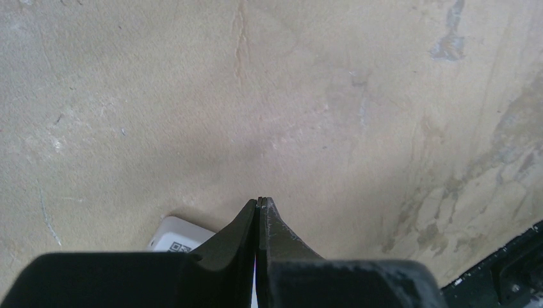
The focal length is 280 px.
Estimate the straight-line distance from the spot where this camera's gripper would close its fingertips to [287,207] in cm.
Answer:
5.5

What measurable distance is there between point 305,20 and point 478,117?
0.175 m

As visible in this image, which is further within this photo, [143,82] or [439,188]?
[439,188]

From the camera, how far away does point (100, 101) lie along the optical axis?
14.1 cm

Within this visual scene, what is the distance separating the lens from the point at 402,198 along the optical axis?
0.764 feet

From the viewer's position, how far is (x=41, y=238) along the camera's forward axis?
15.3 cm

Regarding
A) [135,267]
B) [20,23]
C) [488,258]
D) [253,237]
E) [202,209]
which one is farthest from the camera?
[488,258]

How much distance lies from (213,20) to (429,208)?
0.771 feet

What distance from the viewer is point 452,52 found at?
0.656ft

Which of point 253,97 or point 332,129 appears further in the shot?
point 332,129

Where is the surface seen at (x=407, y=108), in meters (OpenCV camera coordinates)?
(0.098, -0.036, 0.204)

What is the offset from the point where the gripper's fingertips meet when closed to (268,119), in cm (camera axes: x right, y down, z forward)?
(0.3, -4.8, 2.4)

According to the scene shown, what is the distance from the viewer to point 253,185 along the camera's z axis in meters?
0.184

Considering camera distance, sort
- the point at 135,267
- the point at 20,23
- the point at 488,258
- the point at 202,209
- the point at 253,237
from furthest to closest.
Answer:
the point at 488,258
the point at 202,209
the point at 20,23
the point at 253,237
the point at 135,267

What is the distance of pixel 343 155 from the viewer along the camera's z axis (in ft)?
0.655

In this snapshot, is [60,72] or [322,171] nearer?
[60,72]

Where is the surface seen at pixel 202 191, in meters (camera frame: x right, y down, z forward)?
(-0.047, 0.022, 0.174)

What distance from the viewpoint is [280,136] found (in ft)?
0.587

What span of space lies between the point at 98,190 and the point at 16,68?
69mm

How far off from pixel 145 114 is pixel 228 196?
71 millimetres

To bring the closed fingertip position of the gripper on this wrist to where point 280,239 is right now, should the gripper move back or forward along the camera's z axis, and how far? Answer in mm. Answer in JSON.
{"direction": "back", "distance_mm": 60}

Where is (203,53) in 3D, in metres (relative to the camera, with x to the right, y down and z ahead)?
(-0.039, -0.056, 0.149)

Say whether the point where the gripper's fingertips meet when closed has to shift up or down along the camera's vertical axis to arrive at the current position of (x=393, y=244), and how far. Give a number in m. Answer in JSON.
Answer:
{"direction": "down", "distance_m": 0.056}

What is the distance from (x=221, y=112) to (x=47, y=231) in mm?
119

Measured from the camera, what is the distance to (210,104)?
15.9 cm

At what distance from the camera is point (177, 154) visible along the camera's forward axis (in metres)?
0.162

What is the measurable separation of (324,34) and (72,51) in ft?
0.440
